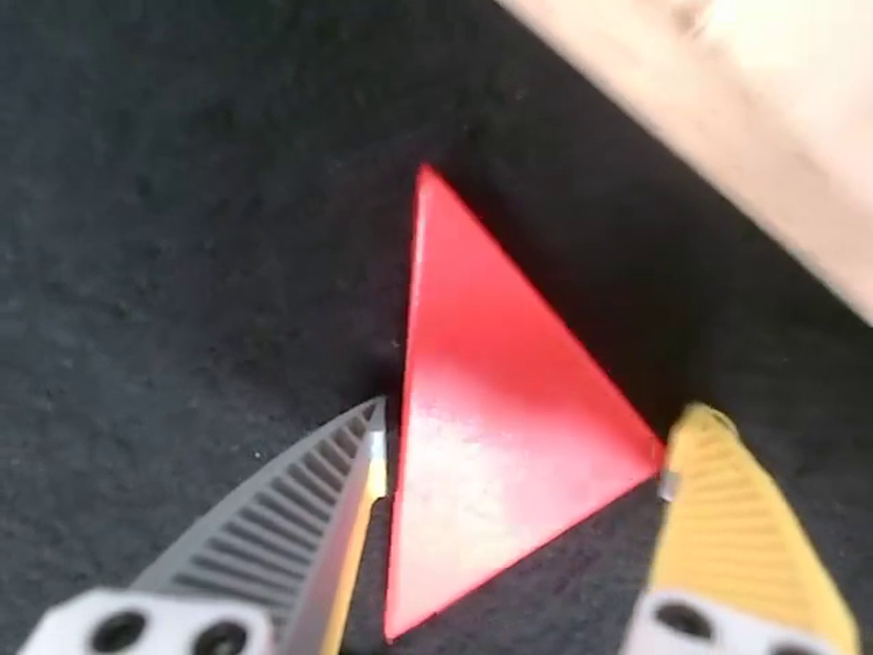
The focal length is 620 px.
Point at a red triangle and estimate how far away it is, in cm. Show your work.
Pixel: (523, 440)
Edge pixels: (404, 402), (642, 420)
Span in the image = √((642 - 404)² + (420 - 402)²) = 239 px
Actual span ≈ 4.3 cm
Distance from the camera = focal length × actual span / span in the image = 620 × 4.3 / 239 = 11.2 cm
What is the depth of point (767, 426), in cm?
11.4
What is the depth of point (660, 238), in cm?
10.2
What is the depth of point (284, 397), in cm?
11.0
